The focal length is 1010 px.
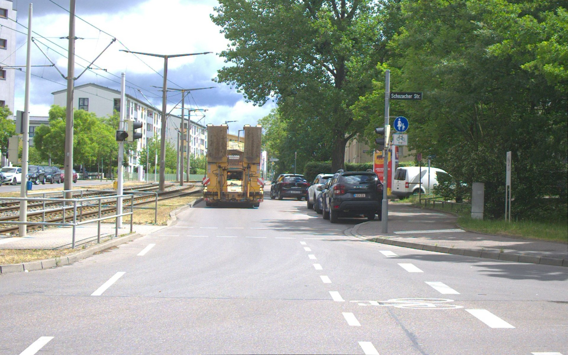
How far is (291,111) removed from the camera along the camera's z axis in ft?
212

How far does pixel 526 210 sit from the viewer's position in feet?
94.2

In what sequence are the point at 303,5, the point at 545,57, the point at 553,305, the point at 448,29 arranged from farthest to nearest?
the point at 303,5 > the point at 448,29 > the point at 545,57 > the point at 553,305

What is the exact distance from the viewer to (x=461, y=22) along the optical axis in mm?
33851

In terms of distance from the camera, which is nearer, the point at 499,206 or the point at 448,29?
the point at 499,206

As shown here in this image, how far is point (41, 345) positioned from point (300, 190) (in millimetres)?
45748

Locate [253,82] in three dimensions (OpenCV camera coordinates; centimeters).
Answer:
(-185, -580, 6437)

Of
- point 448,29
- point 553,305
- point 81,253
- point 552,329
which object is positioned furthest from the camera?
point 448,29

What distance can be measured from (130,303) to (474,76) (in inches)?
658

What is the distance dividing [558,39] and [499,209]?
653 cm

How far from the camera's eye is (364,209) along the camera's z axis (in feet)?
106

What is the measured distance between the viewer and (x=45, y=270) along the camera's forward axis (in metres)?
15.2

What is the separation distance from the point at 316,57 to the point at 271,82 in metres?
4.18

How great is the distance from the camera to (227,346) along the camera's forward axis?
29.7 feet

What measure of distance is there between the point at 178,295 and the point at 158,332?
2749 millimetres

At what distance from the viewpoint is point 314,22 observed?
2460 inches

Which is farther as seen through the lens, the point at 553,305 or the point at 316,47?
the point at 316,47

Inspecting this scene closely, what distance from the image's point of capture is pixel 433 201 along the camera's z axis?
4544 centimetres

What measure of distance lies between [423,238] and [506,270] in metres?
6.84

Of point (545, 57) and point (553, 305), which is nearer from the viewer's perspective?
point (553, 305)

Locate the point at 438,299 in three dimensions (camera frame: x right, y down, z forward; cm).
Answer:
(197, 158, 1279)

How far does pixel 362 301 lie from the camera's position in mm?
12348

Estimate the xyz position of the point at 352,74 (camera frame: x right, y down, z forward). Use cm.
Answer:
(482, -676, 6904)
